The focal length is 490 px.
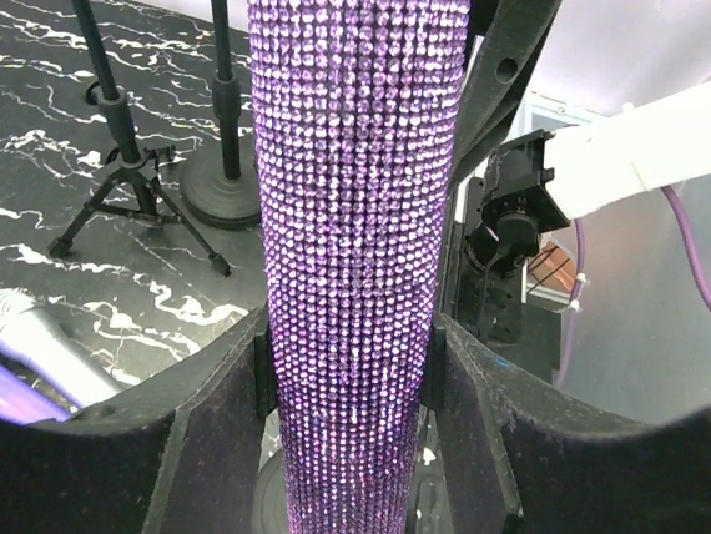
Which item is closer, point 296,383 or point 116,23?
point 296,383

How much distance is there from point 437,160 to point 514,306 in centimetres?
44.7

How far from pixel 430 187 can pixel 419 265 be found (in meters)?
0.016

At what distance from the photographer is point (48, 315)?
398mm

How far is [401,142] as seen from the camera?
0.086 m

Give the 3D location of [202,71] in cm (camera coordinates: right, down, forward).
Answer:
(-18.9, -24.1, 59.8)

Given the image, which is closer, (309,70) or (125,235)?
(309,70)

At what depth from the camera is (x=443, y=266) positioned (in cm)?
52.7

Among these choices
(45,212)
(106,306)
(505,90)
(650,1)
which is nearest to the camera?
(505,90)

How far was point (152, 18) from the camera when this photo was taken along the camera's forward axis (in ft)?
2.068

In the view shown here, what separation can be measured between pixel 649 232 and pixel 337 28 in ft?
2.099

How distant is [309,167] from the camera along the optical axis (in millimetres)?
87

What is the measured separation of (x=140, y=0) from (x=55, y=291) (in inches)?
16.98

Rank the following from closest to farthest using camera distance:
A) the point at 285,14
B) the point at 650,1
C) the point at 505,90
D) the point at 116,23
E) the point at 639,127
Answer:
the point at 285,14 → the point at 505,90 → the point at 639,127 → the point at 650,1 → the point at 116,23

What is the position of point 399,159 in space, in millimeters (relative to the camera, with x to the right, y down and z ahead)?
(8, -19, 87)

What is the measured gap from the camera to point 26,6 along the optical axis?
1.975 ft

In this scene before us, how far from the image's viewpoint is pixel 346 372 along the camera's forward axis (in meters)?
0.103

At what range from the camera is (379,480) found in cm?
11.6

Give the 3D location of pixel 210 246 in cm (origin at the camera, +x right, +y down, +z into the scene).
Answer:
(-14.5, -2.1, 48.8)

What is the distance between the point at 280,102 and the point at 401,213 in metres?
0.029

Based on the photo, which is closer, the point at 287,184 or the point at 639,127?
the point at 287,184

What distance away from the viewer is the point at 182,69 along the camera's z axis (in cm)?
59.5

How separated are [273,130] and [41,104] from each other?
578mm
